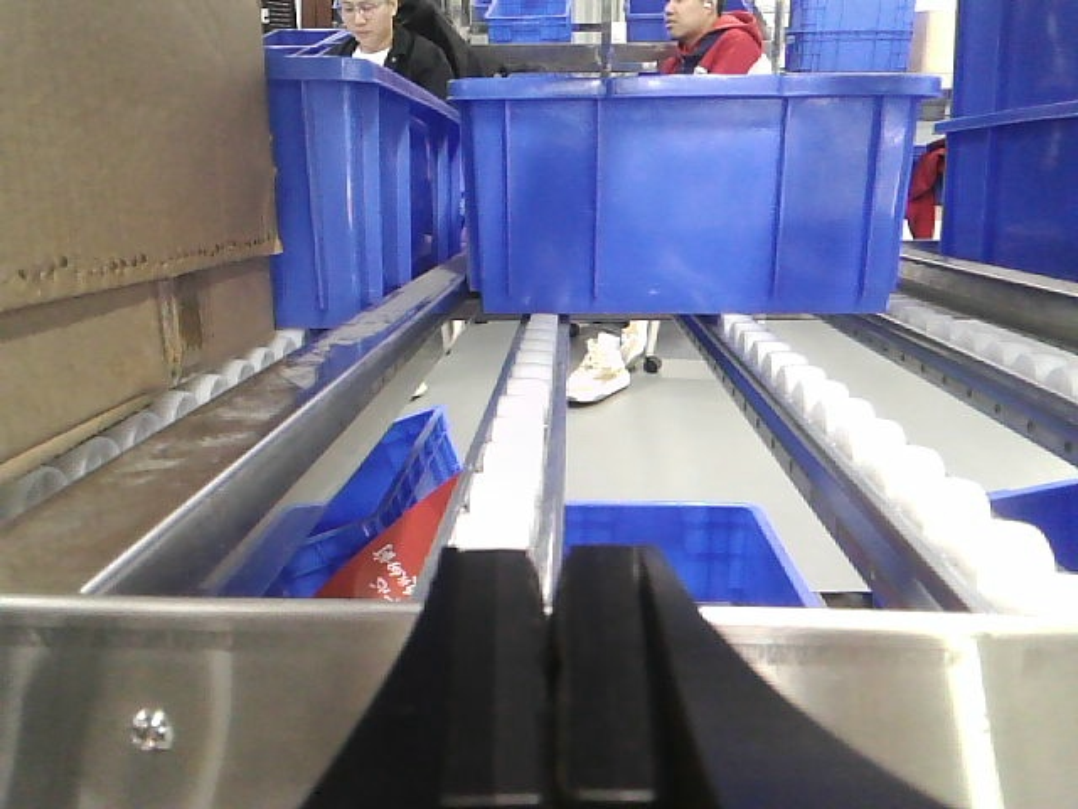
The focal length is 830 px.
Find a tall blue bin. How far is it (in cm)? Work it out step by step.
Location: (364, 142)
Opposite edges: (361, 61), (369, 304)
Apparent size = √((369 − 361)² + (304 − 61)²) = 243 px
Physical size ≈ 16.0 cm
Depth = focal length × physical size / apparent size = 830 × 16.0 / 243 = 54.7 cm
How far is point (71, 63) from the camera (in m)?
0.309
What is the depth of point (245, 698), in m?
0.152
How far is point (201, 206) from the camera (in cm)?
41.9
